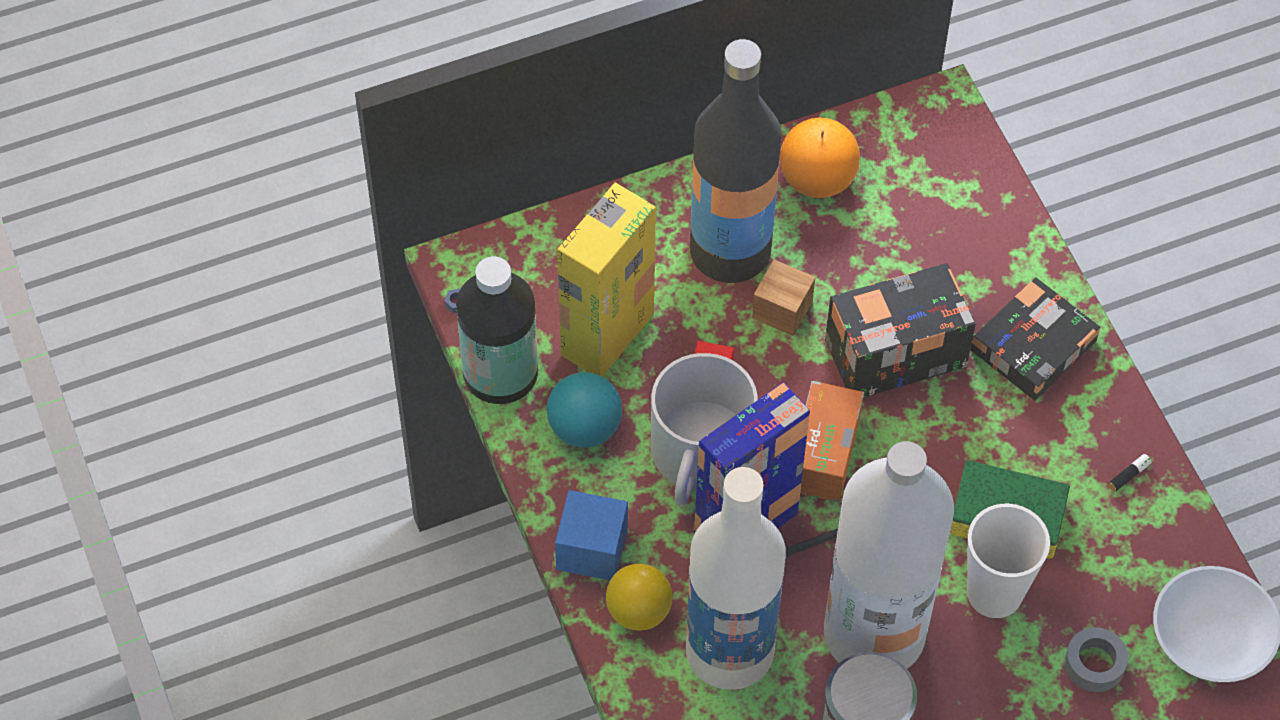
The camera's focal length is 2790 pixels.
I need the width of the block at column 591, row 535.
0.2 feet
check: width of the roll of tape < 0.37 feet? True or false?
true
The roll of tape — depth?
7.8 feet
